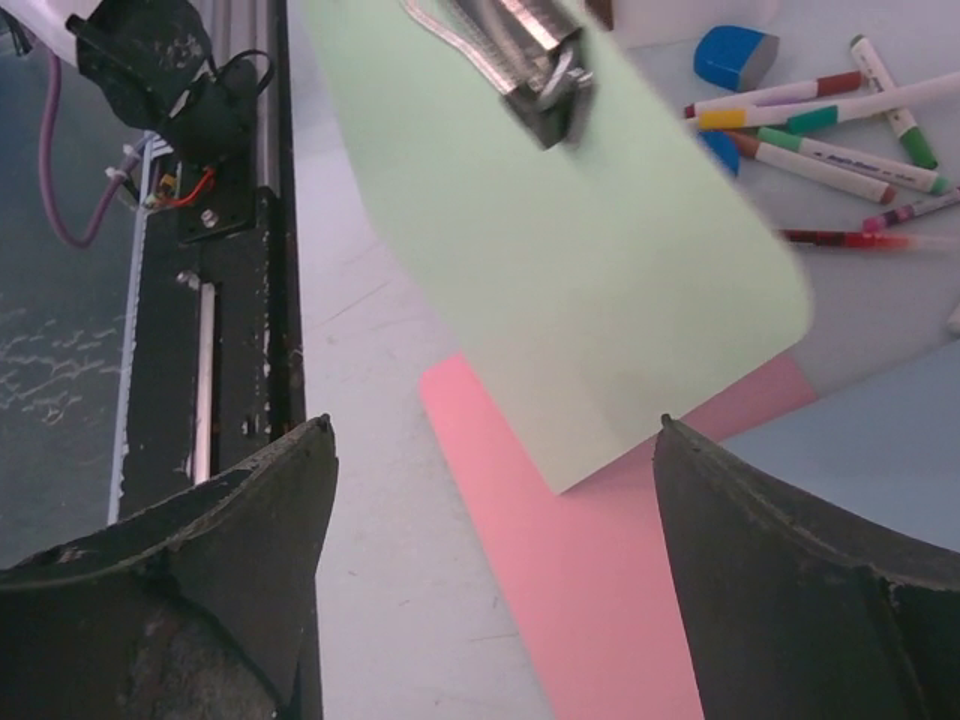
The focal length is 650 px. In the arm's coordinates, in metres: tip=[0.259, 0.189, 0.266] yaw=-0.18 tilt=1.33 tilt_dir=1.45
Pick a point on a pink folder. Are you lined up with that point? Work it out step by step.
Pink folder: at (576, 554)
Where the gripper would land if lowered vertically: (588, 567)
Offset right in the image ≈ -0.008 m
Offset up in the image ≈ 0.008 m
Image right, in the arm's axes = (cos(yaw), sin(yaw)) = (cos(-0.18), sin(-0.18)) = (0.984, -0.179)
Image up, in the arm's axes = (-sin(yaw), cos(yaw)) = (0.179, 0.984)
Move = offset right * image right + offset up * image up = -0.008 * (0.984, -0.179) + 0.008 * (0.179, 0.984) = (-0.006, 0.009) m
Goal = tip + move = (0.259, 0.189) + (-0.006, 0.009) = (0.253, 0.198) m
Distance to move = sqrt((-0.006)^2 + 0.009^2) = 0.011 m
Lined up (within 0.02 m)? 0.011 < 0.02, so yes
